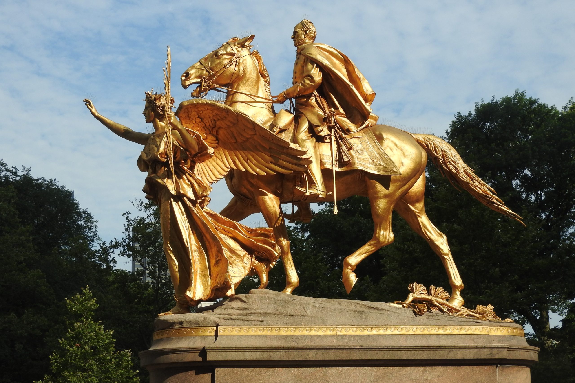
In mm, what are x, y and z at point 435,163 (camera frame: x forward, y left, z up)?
(11211, -2166, 403)

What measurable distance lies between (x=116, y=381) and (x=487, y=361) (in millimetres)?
13019

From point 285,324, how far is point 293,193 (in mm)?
2064

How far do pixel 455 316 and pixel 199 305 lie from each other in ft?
11.3

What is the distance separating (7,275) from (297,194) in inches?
783

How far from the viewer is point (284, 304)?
9016 mm

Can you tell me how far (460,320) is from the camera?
30.6 ft

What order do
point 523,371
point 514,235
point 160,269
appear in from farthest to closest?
point 160,269 > point 514,235 > point 523,371

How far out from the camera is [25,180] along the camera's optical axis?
33.7 metres

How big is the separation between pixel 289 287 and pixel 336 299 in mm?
720

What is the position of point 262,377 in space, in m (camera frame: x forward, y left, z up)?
(8.52, 0.28, -2.07)

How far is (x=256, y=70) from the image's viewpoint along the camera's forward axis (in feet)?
35.4

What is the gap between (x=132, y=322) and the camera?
26.1 meters

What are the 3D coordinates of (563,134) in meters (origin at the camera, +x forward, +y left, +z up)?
(25.44, -9.15, 1.91)

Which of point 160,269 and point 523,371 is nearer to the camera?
point 523,371

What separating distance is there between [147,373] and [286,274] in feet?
52.8

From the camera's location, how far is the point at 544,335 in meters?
21.4

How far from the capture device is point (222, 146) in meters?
10.3

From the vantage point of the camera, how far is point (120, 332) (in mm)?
25609

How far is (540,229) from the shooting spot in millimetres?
23344

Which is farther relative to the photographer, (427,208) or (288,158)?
(427,208)

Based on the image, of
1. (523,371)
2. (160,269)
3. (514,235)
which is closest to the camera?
(523,371)

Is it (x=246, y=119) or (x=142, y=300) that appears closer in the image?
(x=246, y=119)
